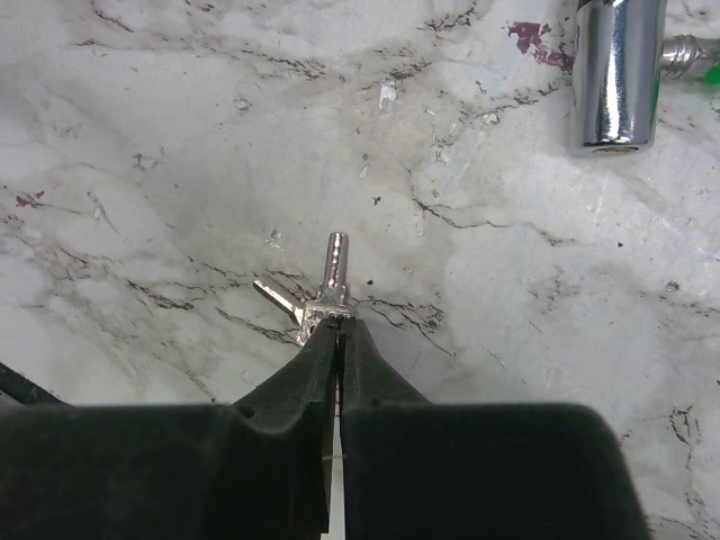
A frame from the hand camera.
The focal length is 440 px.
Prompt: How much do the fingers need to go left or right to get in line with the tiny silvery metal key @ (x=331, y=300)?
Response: My estimate is 0.6 cm to the left.

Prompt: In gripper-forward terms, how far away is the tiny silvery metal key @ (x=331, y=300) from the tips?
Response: 1.3 cm in the pointing direction.

